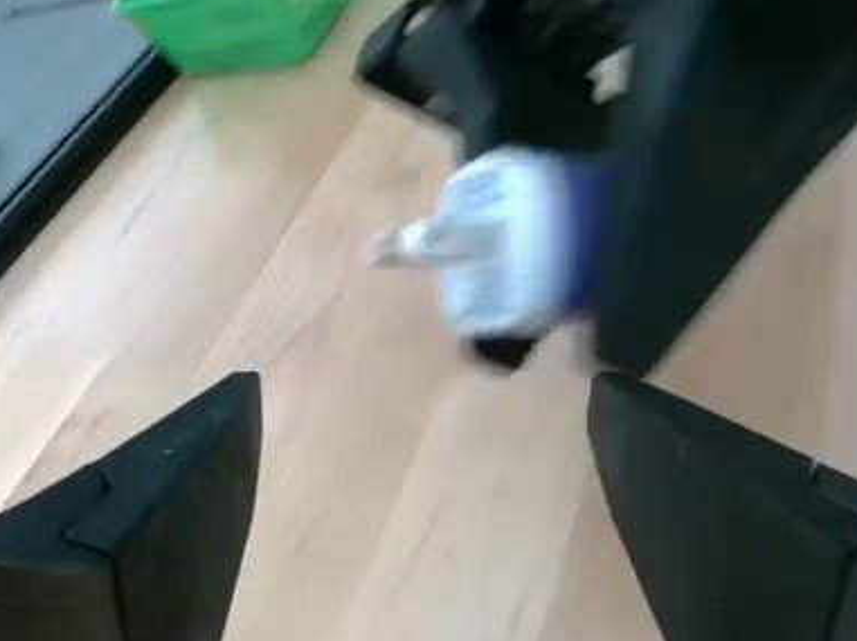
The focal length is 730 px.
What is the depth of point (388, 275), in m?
0.256
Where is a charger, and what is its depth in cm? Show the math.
Position in the image: (511, 262)
Opposite edges: (453, 176), (576, 316)
Span in the image = √((576 − 453)² + (316 − 176)²) = 186 px
Actual span ≈ 3.2 cm
Depth = focal length × actual span / span in the image = 730 × 3.2 / 186 = 12.6 cm
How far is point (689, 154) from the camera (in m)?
0.109
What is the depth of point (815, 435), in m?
0.166
